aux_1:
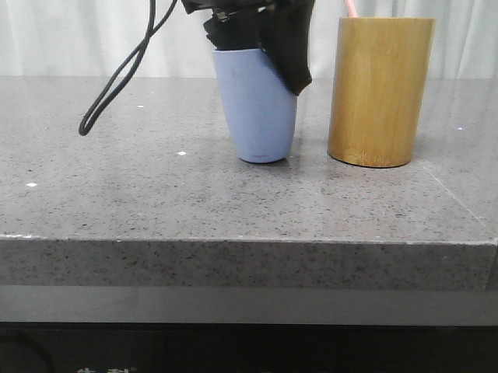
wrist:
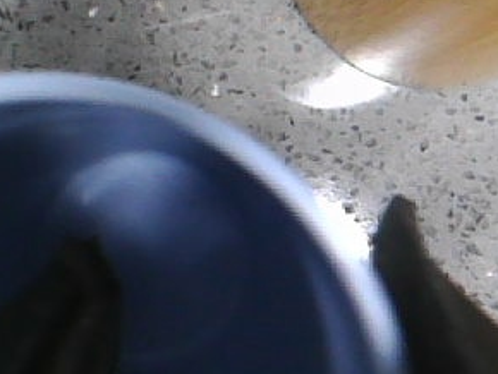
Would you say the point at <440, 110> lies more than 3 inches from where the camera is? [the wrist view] Yes.
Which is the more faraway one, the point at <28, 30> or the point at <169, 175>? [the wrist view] The more distant is the point at <28, 30>.
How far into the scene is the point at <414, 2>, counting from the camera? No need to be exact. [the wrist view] Roughly 5 inches from the viewpoint.
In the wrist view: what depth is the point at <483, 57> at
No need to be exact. About 6 inches from the camera.
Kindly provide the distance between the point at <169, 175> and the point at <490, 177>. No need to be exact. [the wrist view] ~4 inches
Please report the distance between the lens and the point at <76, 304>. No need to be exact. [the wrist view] Its depth is about 4 inches.
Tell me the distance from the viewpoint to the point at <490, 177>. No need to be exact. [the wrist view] The depth is 8 inches.
